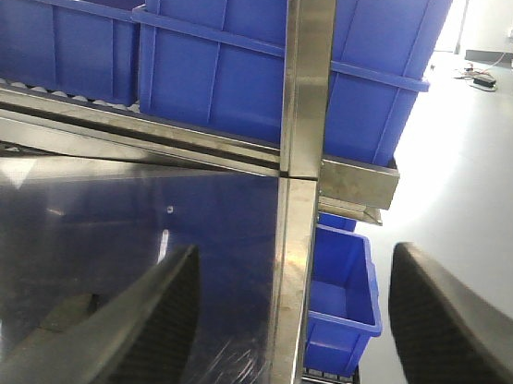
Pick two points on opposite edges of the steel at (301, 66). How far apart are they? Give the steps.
Actual size ≈ 6.2 cm
Opposite edges: (285, 65), (329, 68)
Size in pixels = √((329 - 285)² + (68 - 65)²) = 44 px
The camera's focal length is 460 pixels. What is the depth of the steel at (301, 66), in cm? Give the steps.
Distance = focal length × actual size / size in pixels = 460 × 6.2 / 44 = 64.8 cm
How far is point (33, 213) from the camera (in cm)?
57.6
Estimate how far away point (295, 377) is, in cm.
39.3
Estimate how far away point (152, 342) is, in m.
0.08
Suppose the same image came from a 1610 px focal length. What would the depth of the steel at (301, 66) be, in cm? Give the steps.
Distance = focal length × actual size / size in pixels = 1610 × 6.2 / 44 = 226.9 cm
